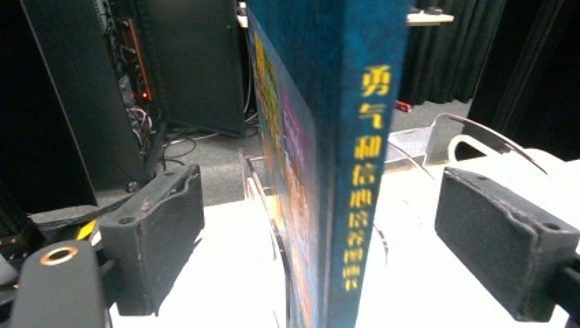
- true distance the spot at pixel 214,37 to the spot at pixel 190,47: 16 centimeters
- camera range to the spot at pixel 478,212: 8 centimeters
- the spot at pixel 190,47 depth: 153 centimeters
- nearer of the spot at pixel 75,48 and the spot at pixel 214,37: the spot at pixel 75,48
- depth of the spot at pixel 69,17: 104 centimeters
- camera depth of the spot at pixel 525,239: 7 centimeters
